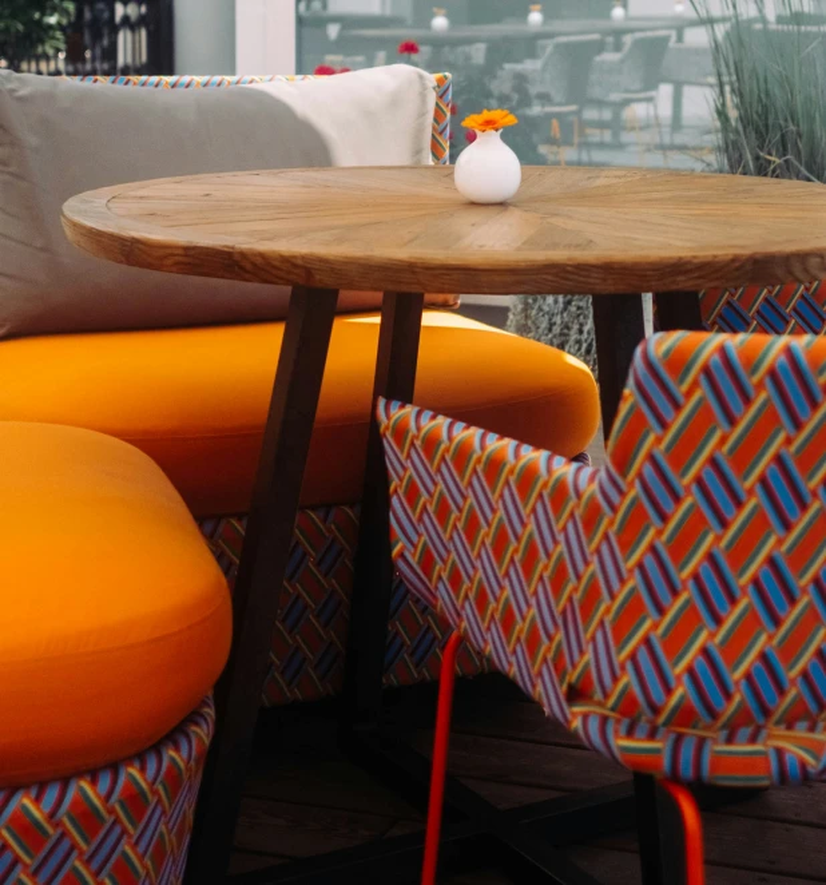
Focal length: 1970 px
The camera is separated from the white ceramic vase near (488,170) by 2.62 metres.
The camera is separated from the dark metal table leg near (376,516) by 2.86 metres.
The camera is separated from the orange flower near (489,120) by 2.56 metres.
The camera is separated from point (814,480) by 1.89 metres.
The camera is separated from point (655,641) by 1.94 metres.
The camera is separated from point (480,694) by 3.13 metres.
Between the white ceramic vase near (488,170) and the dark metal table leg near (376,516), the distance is 0.55 metres.
